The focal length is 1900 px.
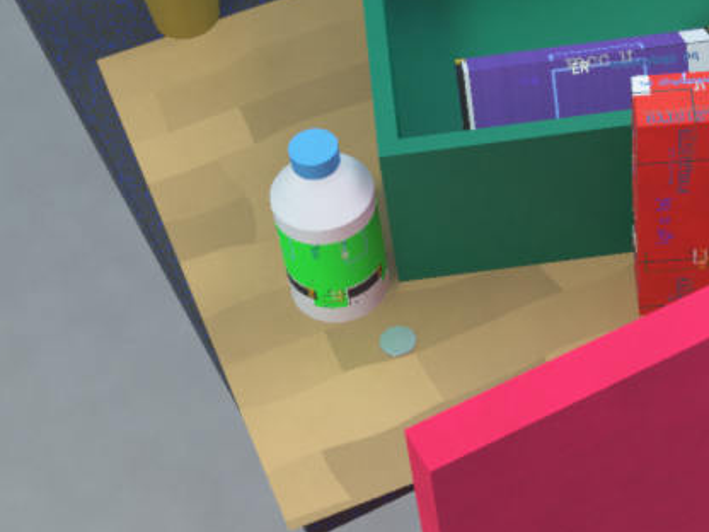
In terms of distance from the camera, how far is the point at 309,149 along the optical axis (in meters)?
1.135

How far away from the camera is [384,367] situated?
118.9 centimetres

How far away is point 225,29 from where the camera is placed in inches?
55.22

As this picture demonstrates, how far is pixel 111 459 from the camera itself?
2185 millimetres

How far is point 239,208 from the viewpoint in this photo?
1.288 metres

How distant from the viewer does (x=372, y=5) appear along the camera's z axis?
4.016ft

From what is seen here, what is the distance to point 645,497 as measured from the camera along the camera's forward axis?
28.64 inches

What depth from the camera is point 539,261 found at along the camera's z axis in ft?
4.015

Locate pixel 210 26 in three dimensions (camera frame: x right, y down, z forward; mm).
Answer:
(-106, -177, 1402)

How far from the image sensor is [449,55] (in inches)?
53.29
